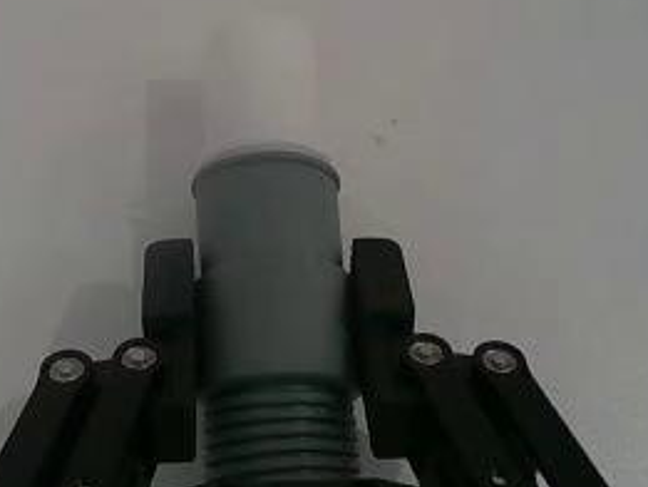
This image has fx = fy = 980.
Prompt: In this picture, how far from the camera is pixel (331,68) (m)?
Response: 0.191 metres.

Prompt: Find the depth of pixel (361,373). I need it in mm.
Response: 148 millimetres.

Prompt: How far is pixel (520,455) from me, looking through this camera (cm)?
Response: 13.1 centimetres.

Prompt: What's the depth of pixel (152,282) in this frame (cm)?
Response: 14.9 centimetres.

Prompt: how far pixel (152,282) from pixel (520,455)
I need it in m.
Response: 0.058 metres.

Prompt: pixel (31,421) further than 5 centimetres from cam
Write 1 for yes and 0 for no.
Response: 1

